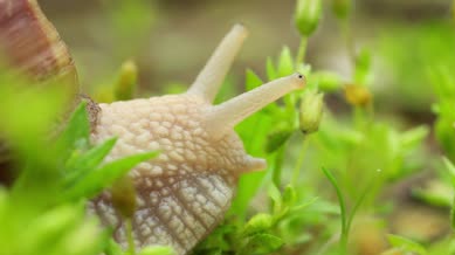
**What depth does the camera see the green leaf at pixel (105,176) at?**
Roughly 184 millimeters.

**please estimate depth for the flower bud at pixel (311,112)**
Roughly 219 millimeters.

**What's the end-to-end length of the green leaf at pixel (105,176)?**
Roughly 15 millimeters.

